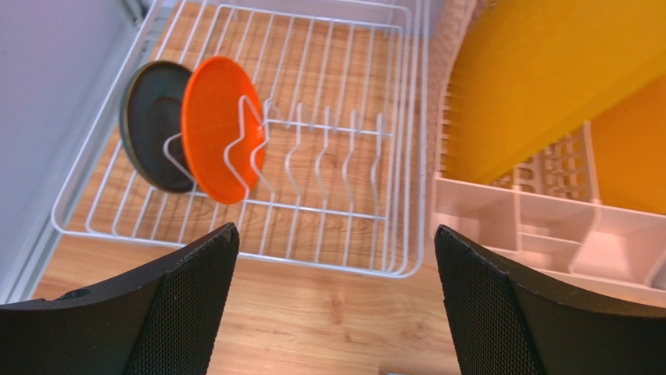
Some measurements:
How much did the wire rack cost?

I can't tell the wire rack's price from a photo.

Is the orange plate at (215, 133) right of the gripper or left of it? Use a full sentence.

To bring the tool in line with the orange plate at (215, 133), nudge it left.

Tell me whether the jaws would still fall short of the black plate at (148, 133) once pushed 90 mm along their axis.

yes

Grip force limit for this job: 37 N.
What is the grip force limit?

The grip force limit is 37 N.

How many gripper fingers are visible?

Two gripper fingers.

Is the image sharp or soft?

Somewhat soft.

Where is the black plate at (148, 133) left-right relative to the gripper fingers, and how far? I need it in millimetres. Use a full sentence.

The left-right offset of the black plate at (148, 133) with respect to the end effector is 190 mm left.

